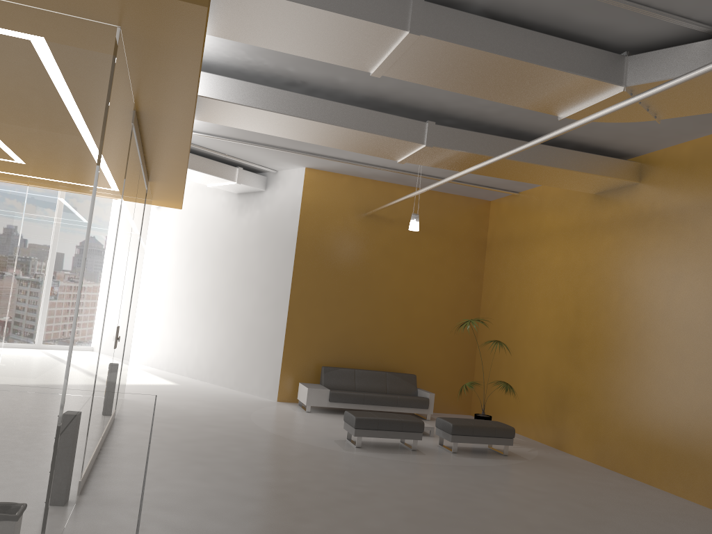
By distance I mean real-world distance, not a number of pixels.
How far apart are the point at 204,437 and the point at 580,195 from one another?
6.93m

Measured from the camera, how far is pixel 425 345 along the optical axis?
41.0 ft

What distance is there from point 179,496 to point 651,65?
5685 mm

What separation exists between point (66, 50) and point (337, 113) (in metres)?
4.28

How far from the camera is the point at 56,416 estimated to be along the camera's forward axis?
3.50 metres

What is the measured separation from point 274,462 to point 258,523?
2.03 meters

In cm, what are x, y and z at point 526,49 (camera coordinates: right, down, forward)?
(150, -192, 542)

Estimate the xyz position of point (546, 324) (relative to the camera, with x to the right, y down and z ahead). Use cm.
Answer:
(327, 98, 1057)

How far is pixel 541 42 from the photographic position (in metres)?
5.47

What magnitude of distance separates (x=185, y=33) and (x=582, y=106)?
13.8 ft

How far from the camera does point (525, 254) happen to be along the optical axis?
37.8ft

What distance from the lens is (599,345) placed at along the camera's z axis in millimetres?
9232

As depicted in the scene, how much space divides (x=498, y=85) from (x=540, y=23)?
683mm

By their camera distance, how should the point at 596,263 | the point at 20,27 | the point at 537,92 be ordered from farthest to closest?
the point at 596,263
the point at 537,92
the point at 20,27

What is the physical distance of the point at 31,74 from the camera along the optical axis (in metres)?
3.55

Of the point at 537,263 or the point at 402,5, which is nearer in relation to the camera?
the point at 402,5

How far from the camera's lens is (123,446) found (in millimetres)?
6903

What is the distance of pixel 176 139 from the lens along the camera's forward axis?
6192 millimetres

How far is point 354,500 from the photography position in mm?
5811

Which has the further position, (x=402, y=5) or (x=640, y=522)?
(x=640, y=522)

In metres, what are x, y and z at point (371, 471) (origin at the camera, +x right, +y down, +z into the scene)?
(0.18, 2.33, 7.01)

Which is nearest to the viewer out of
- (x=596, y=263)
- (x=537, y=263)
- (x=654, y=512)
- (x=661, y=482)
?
(x=654, y=512)

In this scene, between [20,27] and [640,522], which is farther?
[640,522]
